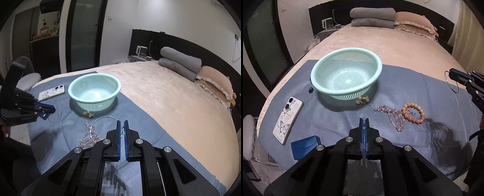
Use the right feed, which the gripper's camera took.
[request] what is distance between the blue cloth at (x=416, y=84) and the pink beads at (x=393, y=116)
Report lengths in inches. A rough figure will do.
[reply] 6 inches
[request] How far from the camera would you say the pink beads at (x=393, y=116) is? Report lengths in inches. A rough figure will do.
[reply] 9 inches
[request] Can you tell how far the blue cloth at (x=416, y=84) is from the camera? Report lengths in inches. A rough figure will do.
[reply] 12 inches
[request] What's the straight distance from the point at (x=396, y=31) over to the green basket at (x=347, y=52)? Report lengths in inches. A rough figure will do.
[reply] 38 inches
